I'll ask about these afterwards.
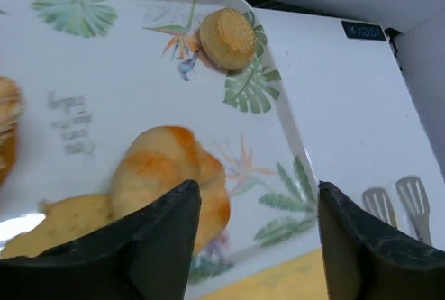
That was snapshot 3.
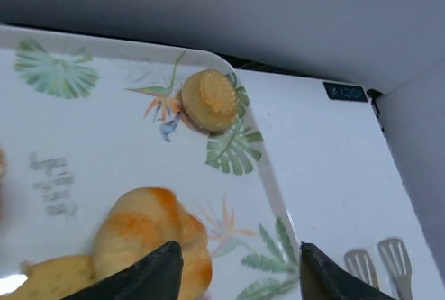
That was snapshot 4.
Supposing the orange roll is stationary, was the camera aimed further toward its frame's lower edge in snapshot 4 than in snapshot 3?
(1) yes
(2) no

2

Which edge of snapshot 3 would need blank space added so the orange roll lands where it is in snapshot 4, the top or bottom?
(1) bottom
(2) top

2

